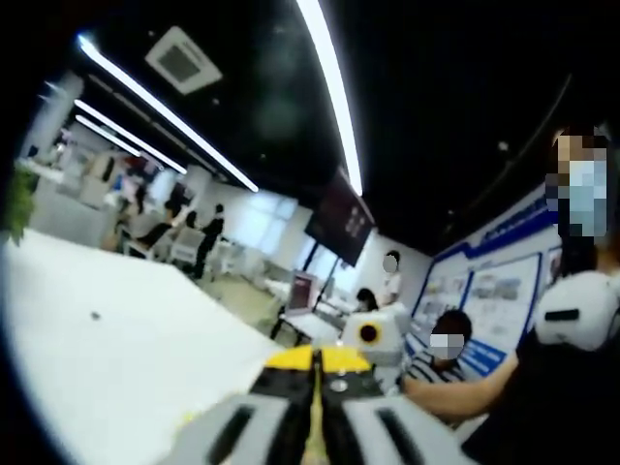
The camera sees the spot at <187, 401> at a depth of 1 foot.
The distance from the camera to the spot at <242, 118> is 9 feet.
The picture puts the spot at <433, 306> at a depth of 9 feet.
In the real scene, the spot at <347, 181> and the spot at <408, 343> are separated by 10 feet, point to point.
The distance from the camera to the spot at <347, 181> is 3 feet.
